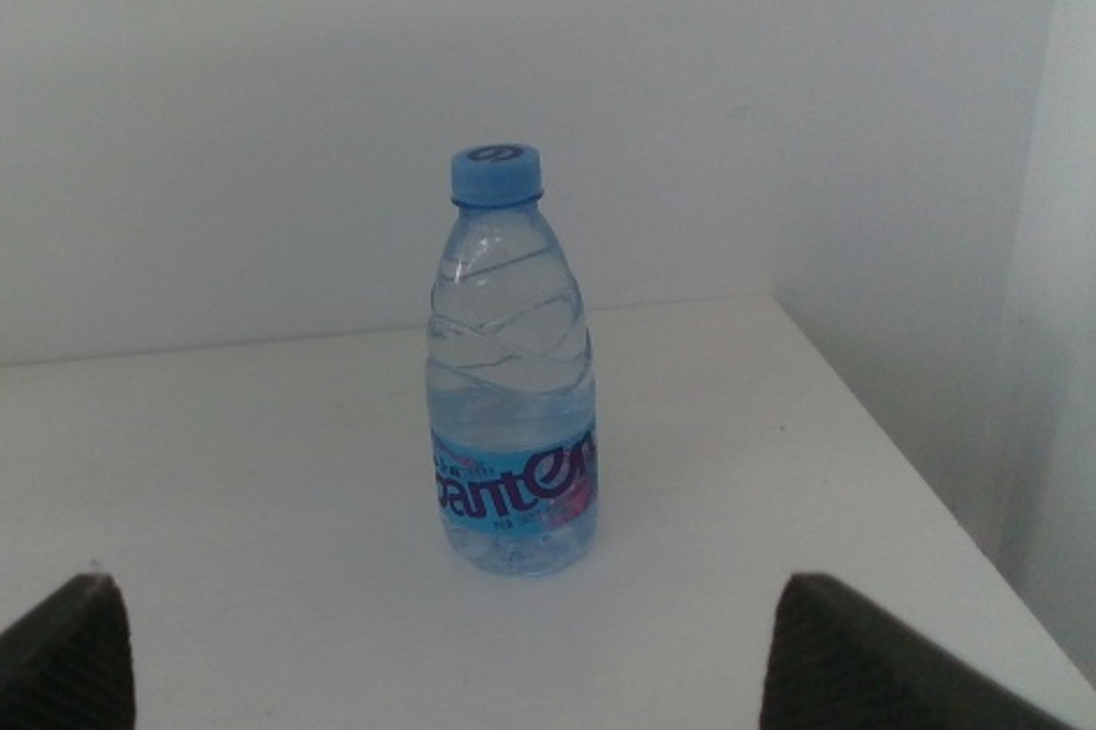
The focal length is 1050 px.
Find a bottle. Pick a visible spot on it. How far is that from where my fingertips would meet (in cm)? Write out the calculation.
Where the fingertips would meet: at (452, 650), depth ~ 11.9 cm
Bottle: at (510, 376), depth ~ 37.2 cm
Ahead = object depth - fingertip depth = 37.2 - 11.9 = 25.3 cm
Right of the fingertips ~ 3.5 cm
Down from the fingertips ~ -3.0 cm
Distance = sqrt(ahead**2 + right**2 + down**2) = sqrt(25.3**2 + 3.5**2 + (-3.0)**2) = 25.7 cm
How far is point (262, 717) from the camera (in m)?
0.361
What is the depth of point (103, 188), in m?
0.618
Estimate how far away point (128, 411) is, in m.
0.587
